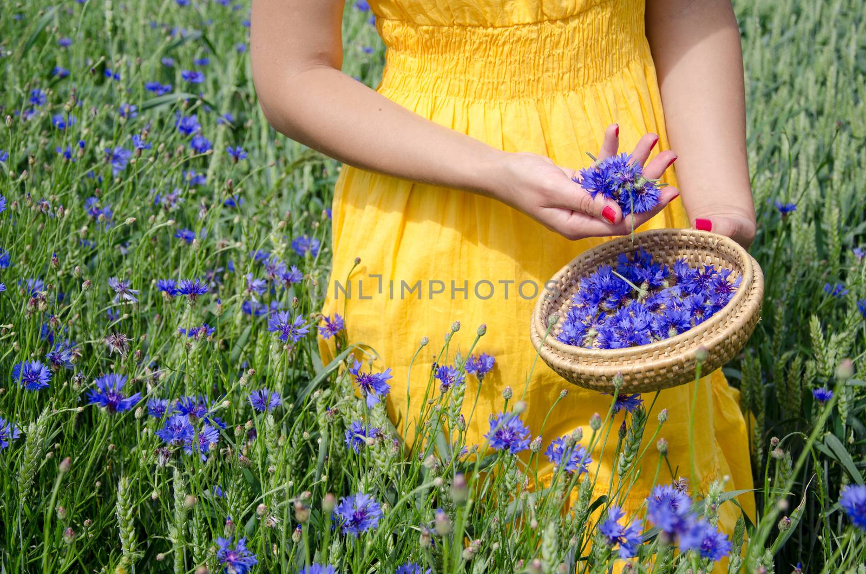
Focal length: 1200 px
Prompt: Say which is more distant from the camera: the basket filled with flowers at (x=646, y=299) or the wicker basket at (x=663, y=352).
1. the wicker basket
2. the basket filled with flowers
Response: 2. the basket filled with flowers

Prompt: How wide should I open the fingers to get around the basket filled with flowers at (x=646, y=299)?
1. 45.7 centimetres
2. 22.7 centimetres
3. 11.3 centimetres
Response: 2. 22.7 centimetres

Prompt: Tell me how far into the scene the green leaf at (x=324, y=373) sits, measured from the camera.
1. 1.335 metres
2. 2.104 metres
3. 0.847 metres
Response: 1. 1.335 metres

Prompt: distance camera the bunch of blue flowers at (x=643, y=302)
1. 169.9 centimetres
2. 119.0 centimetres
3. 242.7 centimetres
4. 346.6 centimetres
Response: 2. 119.0 centimetres

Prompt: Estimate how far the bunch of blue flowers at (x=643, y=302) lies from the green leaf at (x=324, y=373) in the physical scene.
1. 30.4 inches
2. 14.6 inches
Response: 2. 14.6 inches

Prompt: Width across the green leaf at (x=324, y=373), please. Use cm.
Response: 0.9 centimetres.

